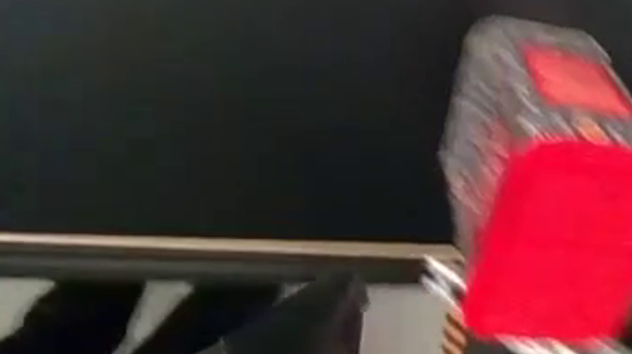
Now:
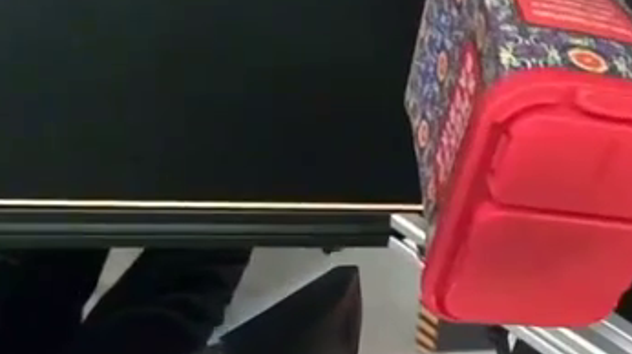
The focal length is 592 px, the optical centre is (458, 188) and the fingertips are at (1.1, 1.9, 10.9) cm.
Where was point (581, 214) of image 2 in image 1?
[588, 249]
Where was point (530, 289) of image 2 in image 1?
[549, 309]
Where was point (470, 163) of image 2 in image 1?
[496, 206]
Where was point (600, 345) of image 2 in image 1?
out of view
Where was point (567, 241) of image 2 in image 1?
[577, 270]
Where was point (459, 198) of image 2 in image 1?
[491, 233]
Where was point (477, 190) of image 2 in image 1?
[505, 227]
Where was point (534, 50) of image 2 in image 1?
[550, 122]
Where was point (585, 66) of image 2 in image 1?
[589, 134]
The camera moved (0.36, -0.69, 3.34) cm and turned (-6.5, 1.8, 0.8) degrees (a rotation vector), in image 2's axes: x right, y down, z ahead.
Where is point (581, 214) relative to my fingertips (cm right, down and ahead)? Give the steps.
Match in image 1: (588, 249)
Lens distortion: small
With the camera's turn undone = (588, 249) rotated by (6.5, -1.8, -0.8) degrees = (568, 180)
Parallax in y = 180 - 214 = -34 px
Pixels from centre = 180 - 188 = -8 px
Depth = (focal length × move down - pixels from centre × move ahead) / parallax = (592 × (-0.69) - (-8) × 3.34) / (-34) = (-408.48 - (-26.72)) / (-34) = -381.76 / (-34) = 11.2 cm
Right of the camera = (x - centre x) × depth / focal length = (581 - 458) × 11.2 / 592 = 2.3 cm
Down from the camera = (y - centre y) × depth / focal length = (214 - 188) × 11.2 / 592 = 0.5 cm
Offset = (right, down, depth) - fingertips = (2.3, 0.5, 11.2) - (1.1, 1.9, 10.9) = (1.2, -1.4, 0.3) cm
Would the fingertips close on that exact spot? maybe
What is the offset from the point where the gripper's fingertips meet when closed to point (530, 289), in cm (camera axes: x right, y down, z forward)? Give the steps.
Match in image 1: (549, 309)
Lens distortion: small
With the camera's turn undone = (549, 309) rotated by (6.5, -1.8, -0.8) degrees = (530, 239)
Parallax in y = 239 - 289 = -50 px
Pixels from centre = 239 - 188 = 51 px
Depth = (focal length × move down - pixels from centre × move ahead) / parallax = (592 × (-0.69) - 51 × 3.34) / (-50) = (-408.48 - 170.34) / (-50) = -578.82 / (-50) = 11.6 cm
Right of the camera = (x - centre x) × depth / focal length = (530 - 458) × 11.6 / 592 = 1.4 cm
Down from the camera = (y - centre y) × depth / focal length = (289 - 188) × 11.6 / 592 = 2.0 cm
Offset = (right, down, depth) - fingertips = (1.4, 2.0, 11.6) - (1.1, 1.9, 10.9) = (0.3, 0.1, 0.7) cm
Would the fingertips close on that exact spot? maybe
